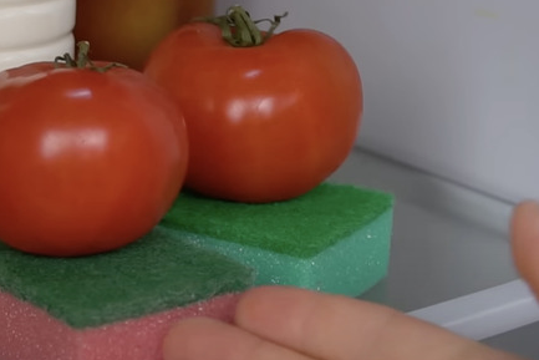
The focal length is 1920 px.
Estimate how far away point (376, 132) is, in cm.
82.7
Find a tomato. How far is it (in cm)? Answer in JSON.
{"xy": [70, 156], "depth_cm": 60.7}
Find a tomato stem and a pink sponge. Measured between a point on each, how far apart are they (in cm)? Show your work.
Tomato stem: at (244, 26), depth ≈ 68.5 cm
Pink sponge: at (77, 310), depth ≈ 58.2 cm
Offset in the image plane ≈ 11.1 cm
Depth offset = 68.5 - 58.2 = 10.3 cm
Distance = √(offset in the image plane² + depth offset²) = √(11.1² + 10.3²) = 15.1 cm
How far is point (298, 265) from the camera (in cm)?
63.5
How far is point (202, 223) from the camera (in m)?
0.660
